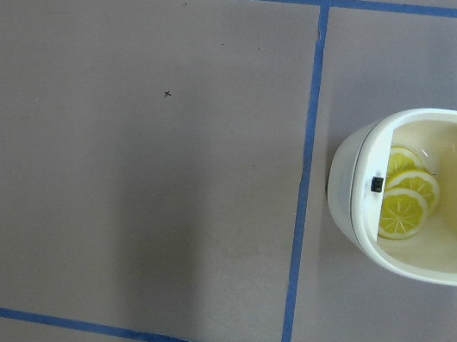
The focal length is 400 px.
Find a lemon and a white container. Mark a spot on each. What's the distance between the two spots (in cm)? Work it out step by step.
Lemon: pixel (403, 214), depth ≈ 42.4 cm
White container: pixel (447, 253), depth ≈ 37.0 cm
Difference in the image plane ≈ 3.0 cm
Depth difference = 42.4 − 37.0 = 5.4 cm
Total distance = √(difference in the image plane² + depth difference²) = √(3.0² + 5.4²) = 6.2 cm
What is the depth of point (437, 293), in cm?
42.8
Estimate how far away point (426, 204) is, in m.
0.42
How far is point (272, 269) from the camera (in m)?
0.44
